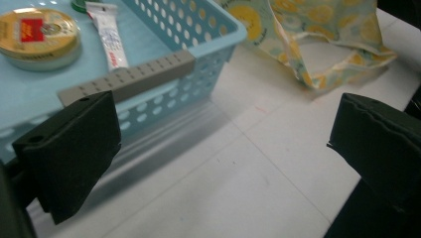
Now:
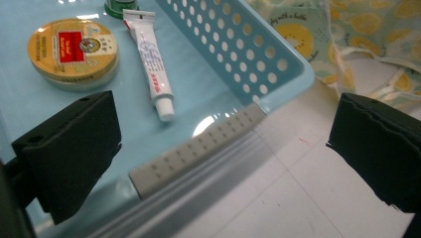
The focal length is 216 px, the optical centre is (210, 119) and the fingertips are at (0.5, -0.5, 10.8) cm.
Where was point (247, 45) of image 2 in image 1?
[186, 12]
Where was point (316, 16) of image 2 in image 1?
out of view
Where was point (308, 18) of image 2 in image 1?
out of view
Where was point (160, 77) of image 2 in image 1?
[118, 54]
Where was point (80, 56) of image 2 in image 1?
[40, 37]
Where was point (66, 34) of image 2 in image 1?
[28, 20]
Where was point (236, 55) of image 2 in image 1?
[180, 24]
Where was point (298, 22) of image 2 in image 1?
[244, 4]
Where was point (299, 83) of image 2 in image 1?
[231, 37]
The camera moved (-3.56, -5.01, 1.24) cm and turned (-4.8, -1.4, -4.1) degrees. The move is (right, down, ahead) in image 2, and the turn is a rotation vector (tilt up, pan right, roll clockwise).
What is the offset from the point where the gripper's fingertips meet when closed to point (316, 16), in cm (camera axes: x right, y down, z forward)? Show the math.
Same point in image 1: out of view, so can't triangulate
Depth ≈ 21.5 cm
Right of the camera ≈ 10.6 cm
Down from the camera ≈ -10.4 cm
Offset = (right, down, depth) - fingertips = (10.6, -10.4, 21.5) - (0.5, -0.5, 10.8) = (10.1, -9.9, 10.7) cm
Would closing now pinch that exact spot? no
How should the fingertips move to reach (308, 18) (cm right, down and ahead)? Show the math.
Same point in image 1: out of view, so can't triangulate
Depth ≈ 22.1 cm
Right of the camera = (x - centre x) × depth / focal length = (308 - 210) × 22.1 / 216 = 10.0 cm
Down from the camera = (y - centre y) × depth / focal length = (18 - 119) × 22.1 / 216 = -10.3 cm
Offset = (right, down, depth) - fingertips = (10.0, -10.3, 22.1) - (0.5, -0.5, 10.8) = (9.5, -9.8, 11.3) cm
Would closing now pinch that exact spot? no
